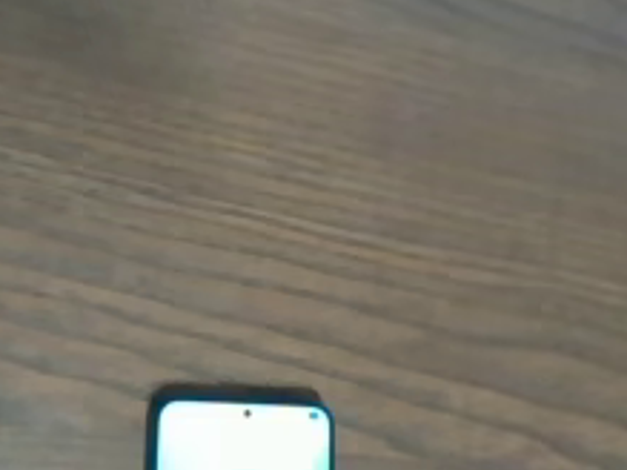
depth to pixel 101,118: 351mm.
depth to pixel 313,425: 372mm.
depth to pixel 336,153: 408mm.
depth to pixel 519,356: 444mm.
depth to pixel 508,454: 433mm.
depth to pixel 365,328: 402mm.
